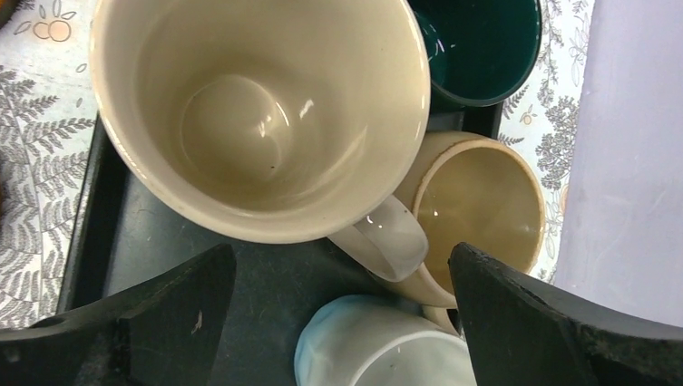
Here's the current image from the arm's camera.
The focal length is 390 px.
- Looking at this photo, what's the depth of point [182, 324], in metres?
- 0.102 metres.
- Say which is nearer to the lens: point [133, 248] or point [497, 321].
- Point [497, 321].
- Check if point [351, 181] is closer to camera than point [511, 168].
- Yes.
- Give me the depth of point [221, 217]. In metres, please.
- 0.102 metres.
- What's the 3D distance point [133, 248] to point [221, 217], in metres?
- 0.148 metres.
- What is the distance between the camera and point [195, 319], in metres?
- 0.110 metres.
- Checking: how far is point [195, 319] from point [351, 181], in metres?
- 0.061 metres.
